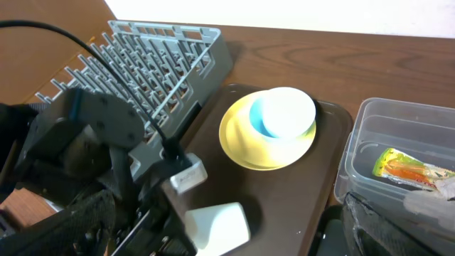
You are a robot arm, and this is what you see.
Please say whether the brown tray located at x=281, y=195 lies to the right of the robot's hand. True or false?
true
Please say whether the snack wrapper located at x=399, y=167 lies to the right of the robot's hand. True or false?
true
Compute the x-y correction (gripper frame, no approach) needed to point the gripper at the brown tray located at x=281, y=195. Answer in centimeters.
Go 9.2 cm right and 19.2 cm down.
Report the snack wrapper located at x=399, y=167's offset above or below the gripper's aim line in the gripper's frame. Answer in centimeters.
The gripper should go 12.2 cm down.
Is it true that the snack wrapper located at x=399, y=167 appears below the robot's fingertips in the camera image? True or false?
False.
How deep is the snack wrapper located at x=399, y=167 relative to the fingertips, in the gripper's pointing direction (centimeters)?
Around 21.0 cm forward.
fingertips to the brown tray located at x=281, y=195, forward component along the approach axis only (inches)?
9.0 in forward.
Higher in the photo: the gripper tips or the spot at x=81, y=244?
In the photo, the gripper tips appear higher than the spot at x=81, y=244.
